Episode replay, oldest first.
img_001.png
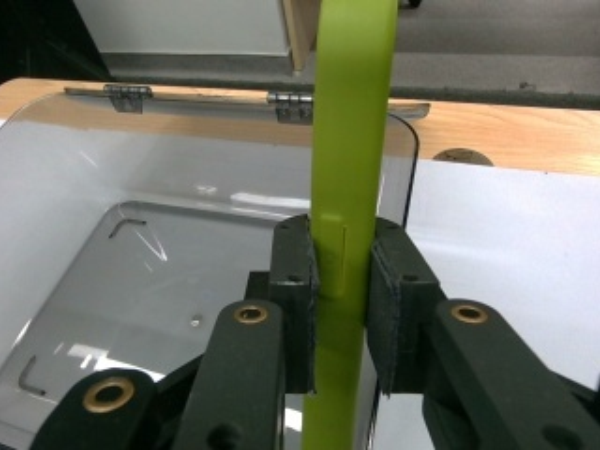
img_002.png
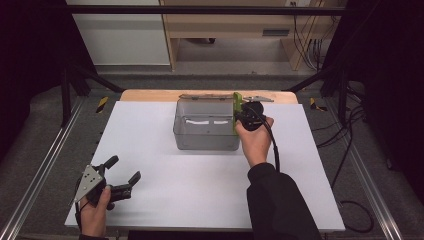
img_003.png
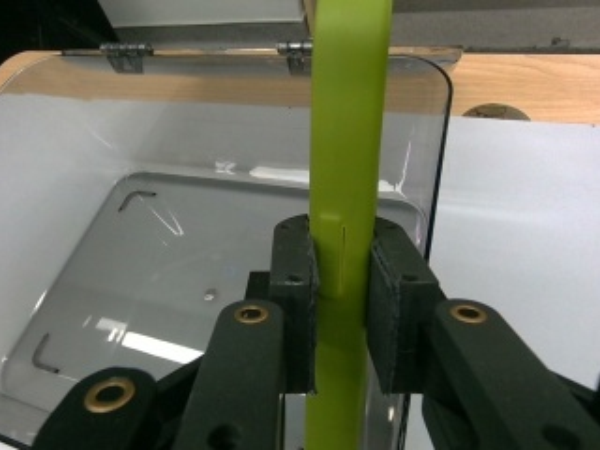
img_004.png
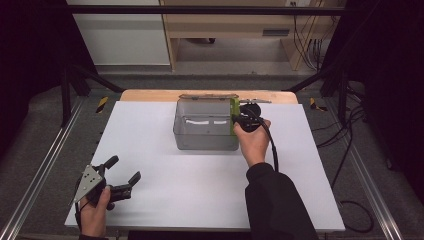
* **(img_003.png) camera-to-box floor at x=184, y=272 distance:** 249 millimetres.
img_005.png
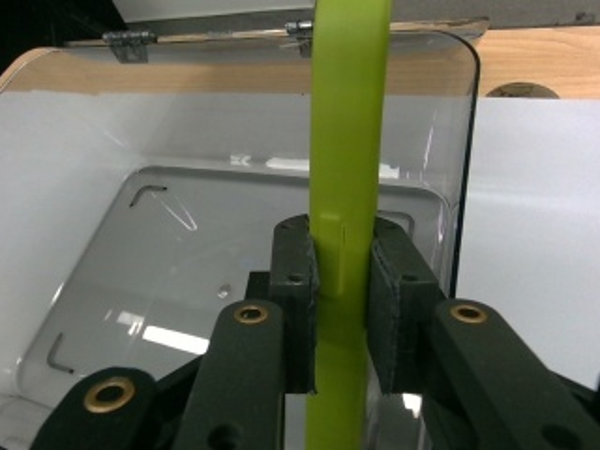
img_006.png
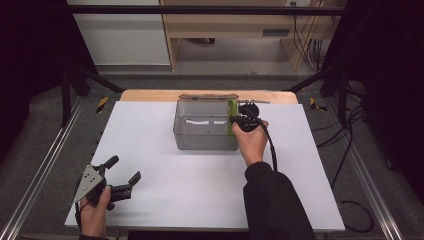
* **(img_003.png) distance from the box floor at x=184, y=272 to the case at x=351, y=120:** 202 millimetres.
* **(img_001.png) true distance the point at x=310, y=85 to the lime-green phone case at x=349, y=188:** 1430 millimetres.
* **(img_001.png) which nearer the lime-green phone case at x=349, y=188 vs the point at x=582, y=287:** The lime-green phone case at x=349, y=188.
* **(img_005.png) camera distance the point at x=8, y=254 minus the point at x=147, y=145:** -87 millimetres.
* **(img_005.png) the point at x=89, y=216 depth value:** 270 millimetres.
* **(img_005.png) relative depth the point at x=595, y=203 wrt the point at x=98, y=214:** -73 millimetres.
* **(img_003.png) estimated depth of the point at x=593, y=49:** 1169 millimetres.
